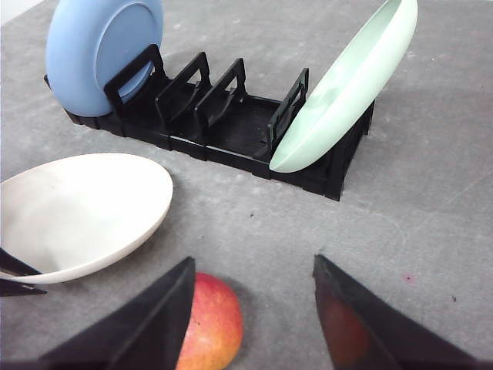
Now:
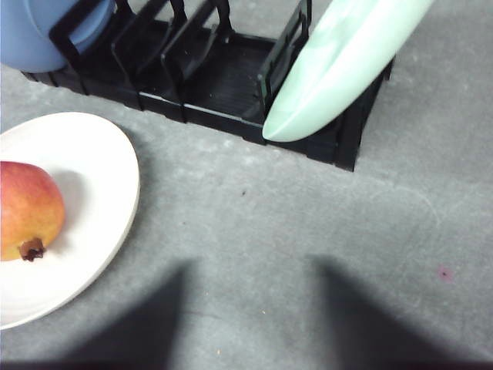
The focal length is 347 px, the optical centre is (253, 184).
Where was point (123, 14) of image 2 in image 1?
[158, 77]
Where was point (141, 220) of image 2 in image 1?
[167, 234]
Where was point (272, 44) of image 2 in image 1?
[277, 104]
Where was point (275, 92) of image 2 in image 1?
[279, 138]
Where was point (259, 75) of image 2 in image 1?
[269, 125]
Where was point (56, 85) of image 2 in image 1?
[98, 128]
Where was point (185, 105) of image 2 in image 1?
[207, 146]
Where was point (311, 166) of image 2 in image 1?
[306, 196]
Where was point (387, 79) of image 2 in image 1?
[366, 133]
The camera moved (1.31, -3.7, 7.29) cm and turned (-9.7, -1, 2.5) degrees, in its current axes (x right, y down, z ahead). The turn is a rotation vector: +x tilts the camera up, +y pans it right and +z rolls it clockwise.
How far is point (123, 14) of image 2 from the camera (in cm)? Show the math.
Match in image 1: (158, 77)
Lens distortion: small
Without the rotation = (158, 77) rotated by (9.7, 1, -2.5) degrees = (152, 14)
Parallax in x = 152 − 123 = 29 px
Pixels from centre = 152 − 253 = -101 px
Depth = (focal length × move right − pixels from centre × move ahead) ÷ parallax = (347 × 1.31 − (-101) × 7.29) ÷ 29 = (454.57 − (-736.29)) ÷ 29 = 1190.86 ÷ 29 = 41.1 cm
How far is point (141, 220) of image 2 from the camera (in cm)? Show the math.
Match in image 1: (167, 234)
Lens distortion: small
Without the rotation = (167, 234) rotated by (9.7, 1, -2.5) degrees = (175, 178)
Parallax in y = 178 − 220 = -42 px
Pixels from centre = 178 − 184 = -6 px
Depth = (focal length × move down − pixels from centre × move ahead) ÷ parallax = (347 × (-3.7) − (-6) × 7.29) ÷ (-42) = (-1283.9 − (-43.74)) ÷ (-42) = -1240.16 ÷ (-42) = 29.5 cm
